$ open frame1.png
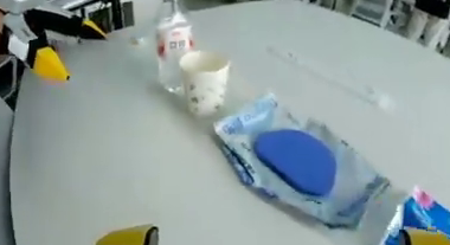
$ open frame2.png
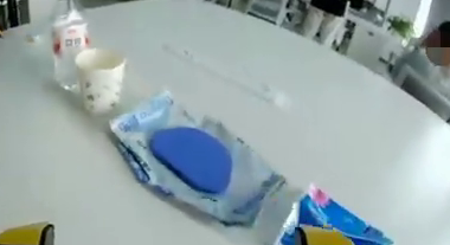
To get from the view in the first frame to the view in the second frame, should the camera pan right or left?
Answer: Right
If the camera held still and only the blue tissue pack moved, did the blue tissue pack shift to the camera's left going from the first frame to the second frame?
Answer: Yes
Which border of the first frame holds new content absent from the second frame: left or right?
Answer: Left
